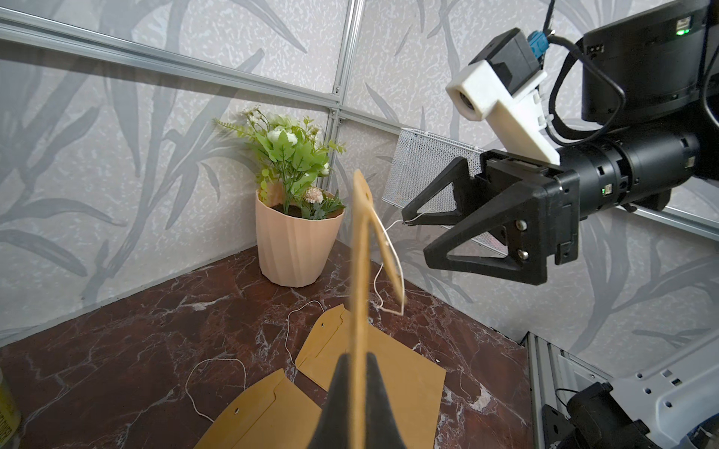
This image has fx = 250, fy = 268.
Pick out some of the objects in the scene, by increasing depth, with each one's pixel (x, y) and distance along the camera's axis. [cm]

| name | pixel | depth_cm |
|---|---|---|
| green artificial plant | [290, 153] | 52.0 |
| pink flower pot | [293, 252] | 52.9 |
| white metal mesh panel | [419, 156] | 67.0 |

